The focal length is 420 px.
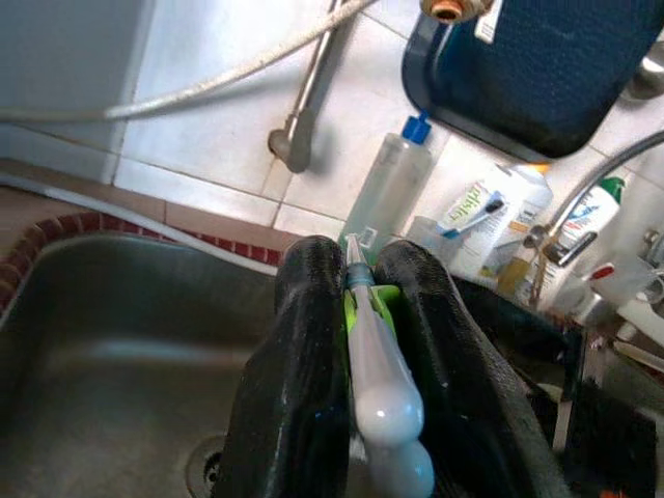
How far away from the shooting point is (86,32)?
38.5cm

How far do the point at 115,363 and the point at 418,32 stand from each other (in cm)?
50.0

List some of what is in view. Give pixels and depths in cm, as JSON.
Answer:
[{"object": "white handle", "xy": [378, 384], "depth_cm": 5.8}]

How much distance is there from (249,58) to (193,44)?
0.188 ft

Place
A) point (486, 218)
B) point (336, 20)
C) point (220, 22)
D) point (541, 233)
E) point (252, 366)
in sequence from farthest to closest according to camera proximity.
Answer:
point (541, 233)
point (486, 218)
point (220, 22)
point (336, 20)
point (252, 366)

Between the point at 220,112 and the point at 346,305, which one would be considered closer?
the point at 346,305

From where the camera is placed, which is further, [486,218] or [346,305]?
[486,218]

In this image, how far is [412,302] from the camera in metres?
0.072

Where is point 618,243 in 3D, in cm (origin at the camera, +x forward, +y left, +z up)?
(77.1, -52.6, 1.0)

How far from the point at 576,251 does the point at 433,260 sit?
668 mm

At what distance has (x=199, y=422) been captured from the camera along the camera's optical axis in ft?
1.398

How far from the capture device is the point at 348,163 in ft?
1.797

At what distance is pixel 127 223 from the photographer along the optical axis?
0.403 meters

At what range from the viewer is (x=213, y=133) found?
466 mm

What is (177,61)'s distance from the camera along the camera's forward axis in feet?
1.384

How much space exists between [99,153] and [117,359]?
216mm

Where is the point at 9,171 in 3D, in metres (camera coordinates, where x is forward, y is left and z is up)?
(0.386, 0.304, 0.072)

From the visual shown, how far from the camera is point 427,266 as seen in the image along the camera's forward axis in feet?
0.276
